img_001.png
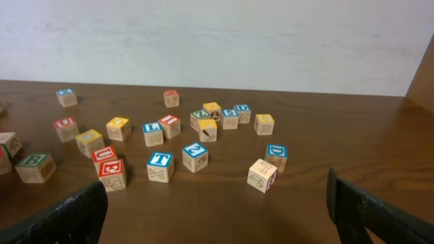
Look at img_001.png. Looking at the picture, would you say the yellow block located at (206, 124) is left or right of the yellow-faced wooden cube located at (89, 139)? Right
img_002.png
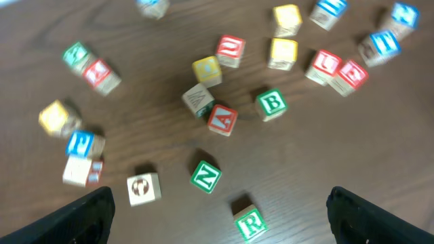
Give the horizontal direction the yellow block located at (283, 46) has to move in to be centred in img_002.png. Left
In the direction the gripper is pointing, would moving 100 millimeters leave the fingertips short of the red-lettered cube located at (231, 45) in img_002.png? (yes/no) Yes
